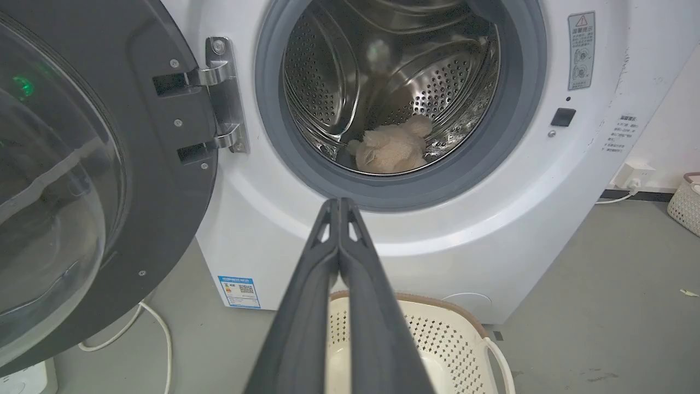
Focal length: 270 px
Which is nearer to the camera, would you say: the spot at pixel (163, 261) or the spot at pixel (454, 222)?
(A) the spot at pixel (163, 261)
(B) the spot at pixel (454, 222)
=> (A)
Depth reading at the spot at pixel (163, 273)?
(A) 189 mm
(B) 339 mm
=> (B)
Roughly how far is the spot at pixel (577, 333) from the spot at pixel (166, 293) in the actual scene?
(A) 2059 mm
(B) 958 mm
=> (B)
What depth would a depth sensor at the camera report for the spot at pixel (155, 261)?
(A) 657 mm
(B) 323 mm
=> (B)
how far is the spot at pixel (155, 261) from the spot at pixel (163, 261) in real life
(A) 103 mm
(B) 23 mm
(C) 11 mm
(D) 49 mm
=> (C)
